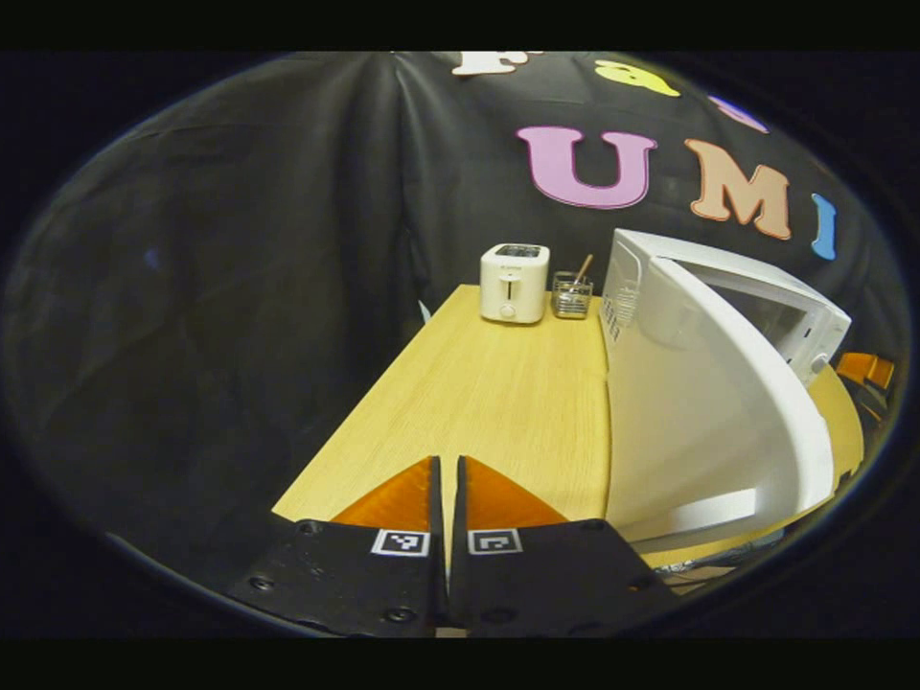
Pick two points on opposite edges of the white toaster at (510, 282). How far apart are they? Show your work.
Actual span ≈ 12.2 cm
Edge pixels: (480, 280), (545, 285)
Apparent span = √((545 − 480)² + (285 − 280)²) = 65 px
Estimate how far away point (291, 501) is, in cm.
28.7
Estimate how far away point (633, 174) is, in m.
0.478
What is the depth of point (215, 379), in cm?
36.1
